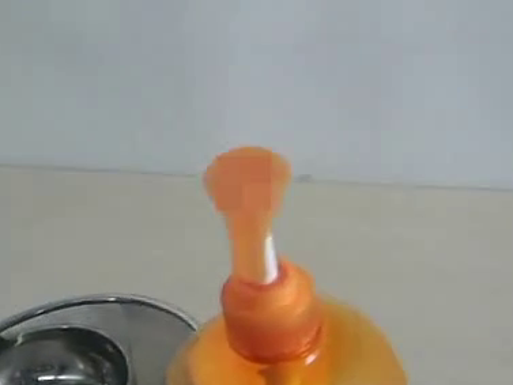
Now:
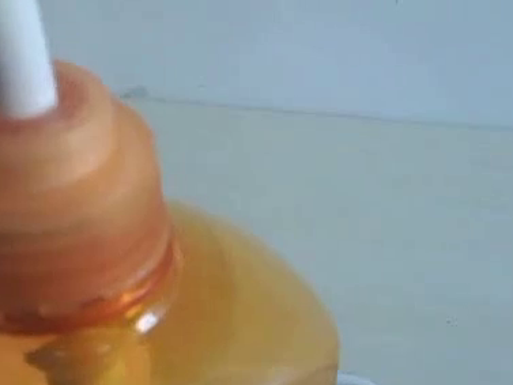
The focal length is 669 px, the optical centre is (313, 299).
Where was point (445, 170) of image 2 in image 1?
out of view
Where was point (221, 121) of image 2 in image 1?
[371, 190]
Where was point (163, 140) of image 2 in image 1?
[327, 208]
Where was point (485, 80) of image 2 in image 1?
out of view
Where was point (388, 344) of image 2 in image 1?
[490, 370]
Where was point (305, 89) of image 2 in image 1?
[439, 162]
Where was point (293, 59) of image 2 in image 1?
[428, 140]
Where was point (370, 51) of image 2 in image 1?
[492, 131]
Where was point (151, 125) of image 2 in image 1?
[318, 196]
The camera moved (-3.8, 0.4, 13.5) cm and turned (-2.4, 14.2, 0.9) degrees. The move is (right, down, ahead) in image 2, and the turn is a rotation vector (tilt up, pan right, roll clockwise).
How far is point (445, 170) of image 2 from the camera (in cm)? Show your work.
Same point in image 1: out of view, so can't triangulate
Depth by eye ≈ 53.2 cm
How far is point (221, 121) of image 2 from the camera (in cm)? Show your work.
Same point in image 1: (371, 190)
Lens distortion: small
Corrected for the turn = (371, 190) rotated by (2.4, -14.2, -0.9) degrees = (202, 160)
Shift in y = 160 − 121 = 39 px
Pixels from centre = 160 − 299 = -139 px
Depth = (focal length × move down − pixels from centre × move ahead) / shift = (669 × 0.4 − (-139) × 13.5) / 39 = (267.6 − (-1876.5)) / 39 = 2144.1 / 39 = 55.0 cm
